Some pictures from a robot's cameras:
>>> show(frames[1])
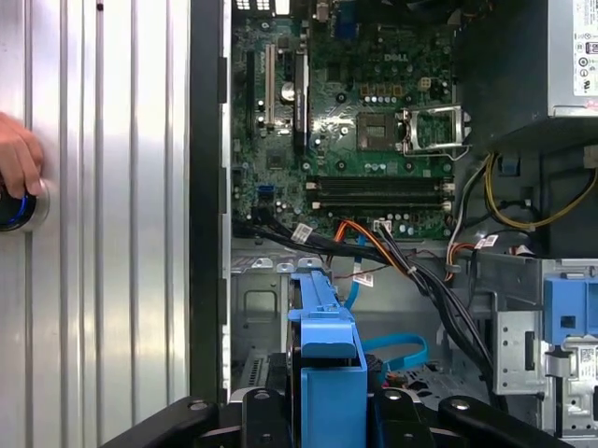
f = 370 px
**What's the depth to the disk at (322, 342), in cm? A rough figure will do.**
12 cm.

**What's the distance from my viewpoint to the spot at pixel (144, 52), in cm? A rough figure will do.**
42 cm.

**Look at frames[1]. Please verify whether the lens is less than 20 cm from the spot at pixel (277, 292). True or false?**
False.

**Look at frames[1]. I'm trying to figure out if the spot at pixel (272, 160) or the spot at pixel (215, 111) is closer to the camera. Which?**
The spot at pixel (215, 111).

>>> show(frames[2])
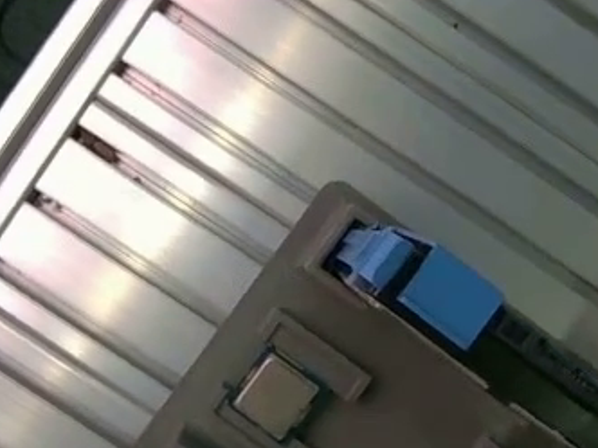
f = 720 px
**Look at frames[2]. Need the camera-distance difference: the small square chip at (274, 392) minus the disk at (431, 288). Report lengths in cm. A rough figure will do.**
14 cm.

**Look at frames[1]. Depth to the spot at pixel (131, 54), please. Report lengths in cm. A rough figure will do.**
42 cm.

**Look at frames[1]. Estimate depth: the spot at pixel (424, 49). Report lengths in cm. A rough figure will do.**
41 cm.

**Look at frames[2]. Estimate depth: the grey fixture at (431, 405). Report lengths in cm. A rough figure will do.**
37 cm.

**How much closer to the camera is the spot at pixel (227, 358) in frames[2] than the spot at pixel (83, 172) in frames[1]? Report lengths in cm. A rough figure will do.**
6 cm.

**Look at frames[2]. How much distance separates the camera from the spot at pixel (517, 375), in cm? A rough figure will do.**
22 cm.

